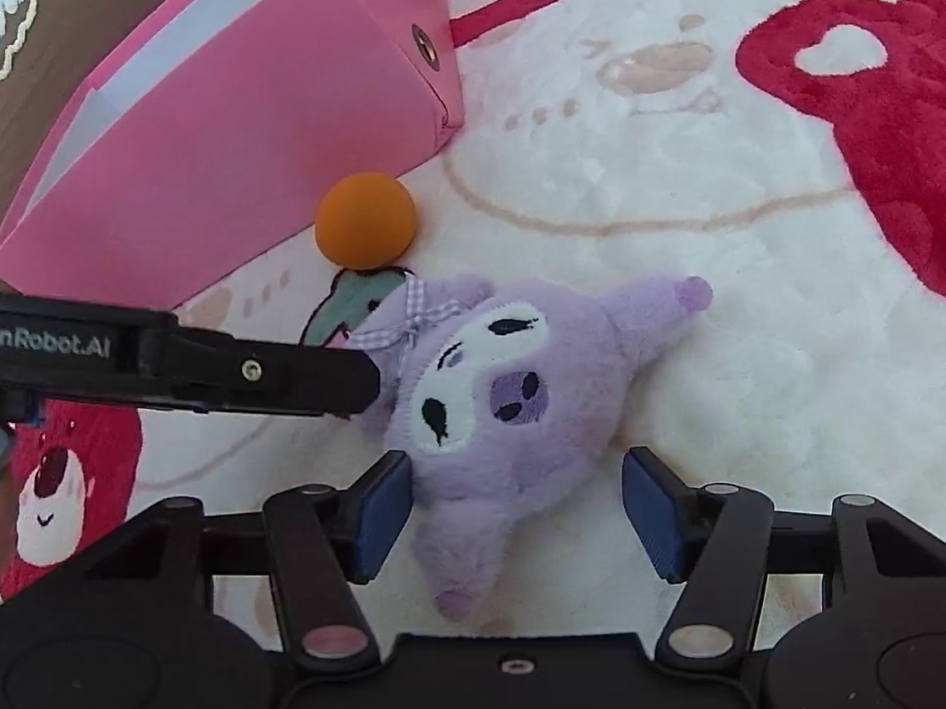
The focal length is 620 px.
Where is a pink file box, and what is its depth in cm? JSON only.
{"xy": [303, 65], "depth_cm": 22.5}
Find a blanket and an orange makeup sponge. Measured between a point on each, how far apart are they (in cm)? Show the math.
Blanket: pixel (810, 83), depth ≈ 19.4 cm
Orange makeup sponge: pixel (367, 219), depth ≈ 23.4 cm
Gap across the image ≈ 17.1 cm
Depth gap = 23.4 − 19.4 = 4.0 cm
Distance = √(gap across the image² + depth gap²) = √(17.1² + 4.0²) = 17.6 cm
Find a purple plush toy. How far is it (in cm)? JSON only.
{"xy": [505, 387], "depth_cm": 13.0}
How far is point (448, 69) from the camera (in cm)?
29.0
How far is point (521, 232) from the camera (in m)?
0.225
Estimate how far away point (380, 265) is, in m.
0.249
